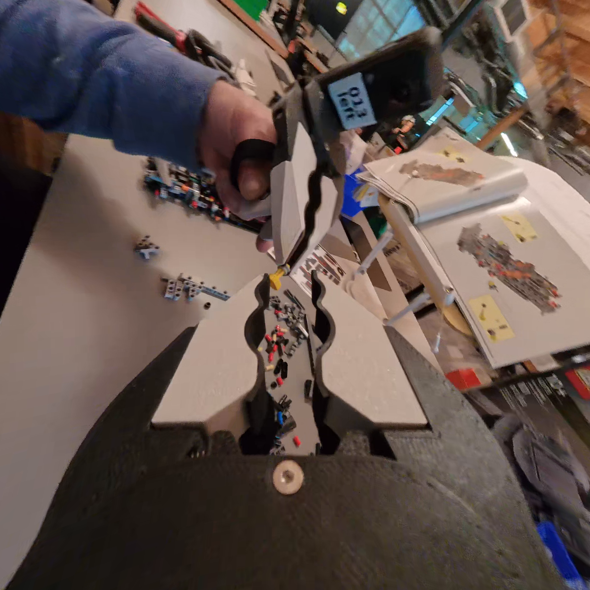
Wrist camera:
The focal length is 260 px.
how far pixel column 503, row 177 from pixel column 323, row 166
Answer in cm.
My estimate is 40.1 cm.
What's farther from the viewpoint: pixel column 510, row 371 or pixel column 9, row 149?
Looks like pixel column 510, row 371.
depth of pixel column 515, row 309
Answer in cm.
The depth is 37.1 cm.
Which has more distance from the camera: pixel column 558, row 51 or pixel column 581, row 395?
Pixel column 558, row 51 is the more distant one.
